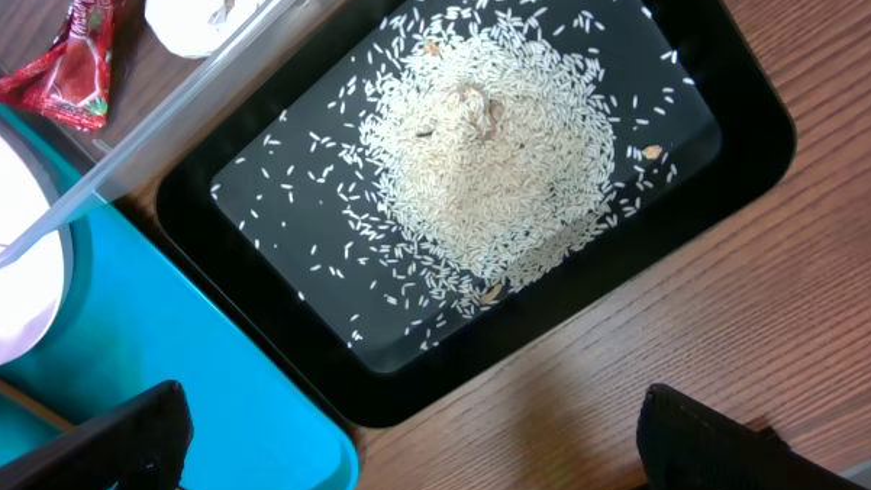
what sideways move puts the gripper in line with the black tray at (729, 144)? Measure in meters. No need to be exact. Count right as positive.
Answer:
0.17
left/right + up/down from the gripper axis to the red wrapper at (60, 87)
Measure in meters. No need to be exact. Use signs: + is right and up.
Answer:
-0.19, 0.04
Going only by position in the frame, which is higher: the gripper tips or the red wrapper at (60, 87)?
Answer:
the red wrapper at (60, 87)
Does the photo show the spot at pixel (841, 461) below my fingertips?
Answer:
yes
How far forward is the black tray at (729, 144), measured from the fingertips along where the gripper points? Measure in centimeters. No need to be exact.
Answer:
17
